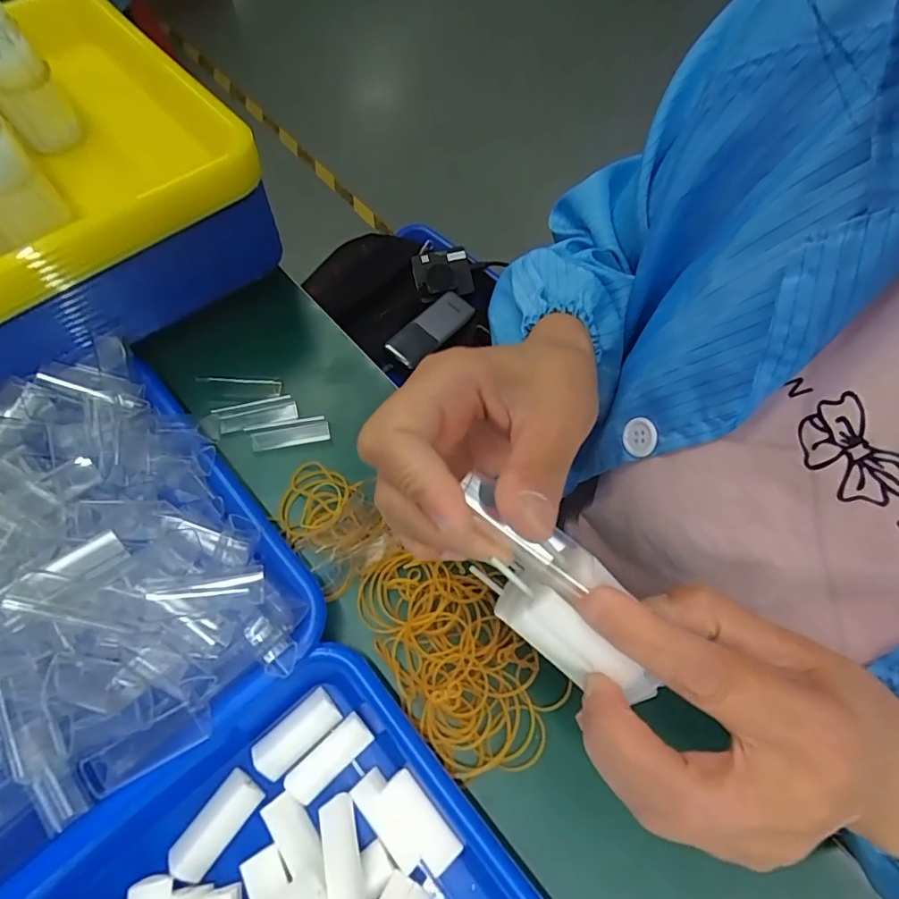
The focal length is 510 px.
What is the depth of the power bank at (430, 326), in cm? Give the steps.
Edge pixels: (396, 359), (465, 300)
Actual span ≈ 11.8 cm
Apparent span = √((465 − 396)² + (359 − 300)²) = 91 px
Depth = focal length × actual span ÷ apparent span = 510 × 11.8 ÷ 91 = 66.1 cm
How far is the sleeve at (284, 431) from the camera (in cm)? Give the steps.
Edge pixels: (250, 440), (329, 427)
Actual span ≈ 5.5 cm
Apparent span = √((329 − 250)² + (440 − 427)²) = 80 px
Depth = focal length × actual span ÷ apparent span = 510 × 5.5 ÷ 80 = 35.1 cm
